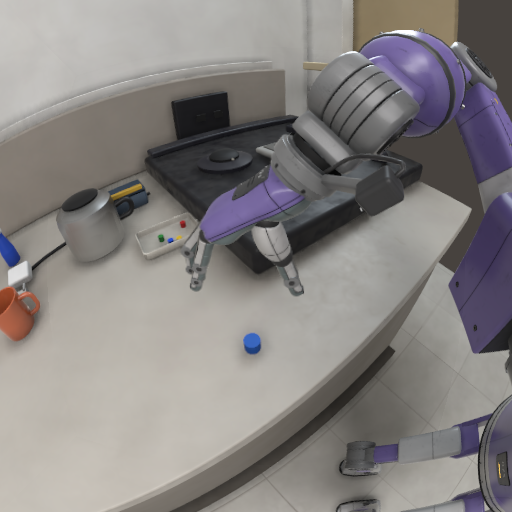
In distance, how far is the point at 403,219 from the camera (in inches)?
25.15

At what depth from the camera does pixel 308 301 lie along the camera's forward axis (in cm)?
45.9

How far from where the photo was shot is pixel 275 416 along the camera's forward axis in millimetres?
313

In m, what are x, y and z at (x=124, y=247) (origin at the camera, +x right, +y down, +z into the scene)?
(-0.323, -0.021, 0.600)

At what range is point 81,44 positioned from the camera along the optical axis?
612 millimetres

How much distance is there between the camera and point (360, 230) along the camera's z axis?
0.607 meters

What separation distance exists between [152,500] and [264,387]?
435 millimetres

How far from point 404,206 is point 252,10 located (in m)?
1.147

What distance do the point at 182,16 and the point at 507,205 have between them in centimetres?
124.7

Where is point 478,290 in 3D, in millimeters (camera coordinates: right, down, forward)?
(227, 35, 204)

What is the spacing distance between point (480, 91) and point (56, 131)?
1086mm

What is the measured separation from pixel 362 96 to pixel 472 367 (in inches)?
64.18

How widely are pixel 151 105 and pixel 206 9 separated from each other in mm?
543

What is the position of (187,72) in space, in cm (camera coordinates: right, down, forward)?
(-28.7, -76.9, 90.8)

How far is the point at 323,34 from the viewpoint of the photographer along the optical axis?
1055mm

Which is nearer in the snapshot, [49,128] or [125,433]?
[125,433]

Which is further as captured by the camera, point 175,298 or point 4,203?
point 4,203

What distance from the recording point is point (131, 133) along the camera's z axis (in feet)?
2.757

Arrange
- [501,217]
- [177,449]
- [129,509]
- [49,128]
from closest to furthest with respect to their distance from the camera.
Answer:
[501,217] < [177,449] < [129,509] < [49,128]

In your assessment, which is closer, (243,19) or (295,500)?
(295,500)

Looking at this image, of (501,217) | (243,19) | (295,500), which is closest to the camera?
(501,217)

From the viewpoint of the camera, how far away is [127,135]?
835mm

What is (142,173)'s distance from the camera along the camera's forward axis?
3.113 feet
